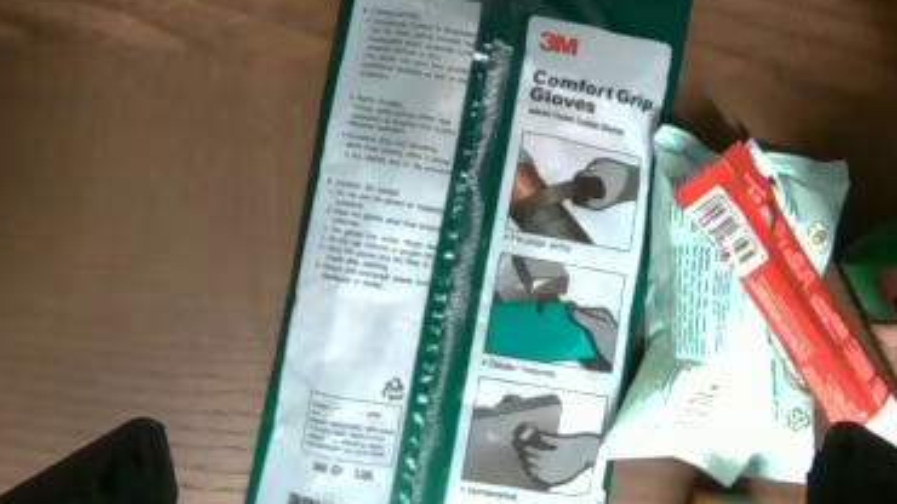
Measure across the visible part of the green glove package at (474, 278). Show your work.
Actual size ≈ 13.2 cm
Endpoints: (299, 249), (638, 306)
Size in pixels = √((638 − 299)² + (306 − 249)²) = 344 px
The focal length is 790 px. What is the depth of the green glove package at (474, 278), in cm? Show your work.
Depth = focal length × actual size / size in pixels = 790 × 13.2 / 344 = 30.3 cm
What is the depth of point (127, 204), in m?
0.303
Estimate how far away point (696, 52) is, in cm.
32.9
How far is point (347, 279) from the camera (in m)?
0.294
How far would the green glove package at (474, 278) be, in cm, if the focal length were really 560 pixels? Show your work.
Depth = focal length × actual size / size in pixels = 560 × 13.2 / 344 = 21.5 cm
